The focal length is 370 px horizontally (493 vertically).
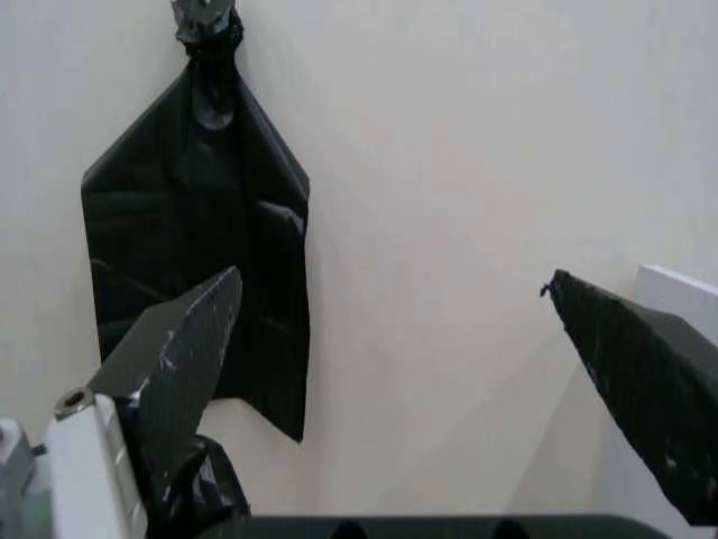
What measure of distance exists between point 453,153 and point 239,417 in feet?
1.397

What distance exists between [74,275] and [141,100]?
20.8cm

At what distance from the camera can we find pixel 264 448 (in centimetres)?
56.1

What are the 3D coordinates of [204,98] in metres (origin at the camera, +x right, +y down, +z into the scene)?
(-0.191, -0.163, 0.453)

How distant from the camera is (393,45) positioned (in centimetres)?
46.2

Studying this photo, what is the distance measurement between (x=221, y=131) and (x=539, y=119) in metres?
0.418

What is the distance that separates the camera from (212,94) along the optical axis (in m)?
0.453

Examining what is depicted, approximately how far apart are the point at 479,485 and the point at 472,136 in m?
0.403

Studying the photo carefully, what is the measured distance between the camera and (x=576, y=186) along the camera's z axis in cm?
49.9

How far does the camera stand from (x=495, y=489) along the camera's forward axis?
57.6 centimetres

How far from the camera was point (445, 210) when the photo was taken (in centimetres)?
50.0

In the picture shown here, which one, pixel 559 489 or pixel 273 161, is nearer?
pixel 273 161

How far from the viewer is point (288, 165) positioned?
43.0 centimetres

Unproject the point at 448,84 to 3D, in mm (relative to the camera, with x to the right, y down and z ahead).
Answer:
(120, -183, 472)

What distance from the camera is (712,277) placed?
1.718ft

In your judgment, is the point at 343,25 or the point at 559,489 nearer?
the point at 343,25

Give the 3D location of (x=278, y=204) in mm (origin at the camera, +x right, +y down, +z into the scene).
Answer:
(-94, -61, 440)

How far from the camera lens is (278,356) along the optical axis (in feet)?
1.556

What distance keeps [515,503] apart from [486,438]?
0.103 metres

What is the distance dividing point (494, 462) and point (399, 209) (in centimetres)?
33.5
